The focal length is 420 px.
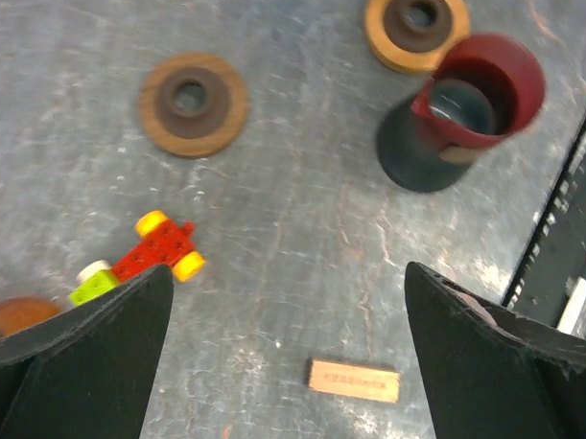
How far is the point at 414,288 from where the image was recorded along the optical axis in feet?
0.44

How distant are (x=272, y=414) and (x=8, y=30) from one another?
1.431ft

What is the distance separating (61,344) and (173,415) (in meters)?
0.31

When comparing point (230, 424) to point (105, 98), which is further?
point (105, 98)

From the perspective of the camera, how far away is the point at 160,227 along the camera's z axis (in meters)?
0.34

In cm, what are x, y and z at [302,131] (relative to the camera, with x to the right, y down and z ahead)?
(0.9, -8.2, 38.9)

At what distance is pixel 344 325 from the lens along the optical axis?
36.6 cm

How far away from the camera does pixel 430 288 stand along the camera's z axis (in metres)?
0.12

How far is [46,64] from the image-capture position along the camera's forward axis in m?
0.39

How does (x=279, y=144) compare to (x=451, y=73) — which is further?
(x=279, y=144)

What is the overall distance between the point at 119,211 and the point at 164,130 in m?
0.08

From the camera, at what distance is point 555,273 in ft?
1.24

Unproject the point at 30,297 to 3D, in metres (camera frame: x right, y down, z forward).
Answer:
(-0.231, 0.069, 0.360)

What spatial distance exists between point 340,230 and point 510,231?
15.8 cm

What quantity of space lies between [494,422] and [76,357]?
0.277ft

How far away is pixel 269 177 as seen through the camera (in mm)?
382

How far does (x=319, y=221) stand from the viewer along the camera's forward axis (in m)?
0.38

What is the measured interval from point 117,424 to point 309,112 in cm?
33.3

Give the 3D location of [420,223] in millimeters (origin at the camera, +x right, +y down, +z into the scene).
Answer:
(117, 4, 380)

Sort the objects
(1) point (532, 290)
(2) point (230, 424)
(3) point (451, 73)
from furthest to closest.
(1) point (532, 290), (2) point (230, 424), (3) point (451, 73)

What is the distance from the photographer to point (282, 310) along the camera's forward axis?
366mm

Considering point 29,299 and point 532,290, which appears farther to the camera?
point 532,290

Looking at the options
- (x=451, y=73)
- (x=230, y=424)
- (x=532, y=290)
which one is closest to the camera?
(x=451, y=73)
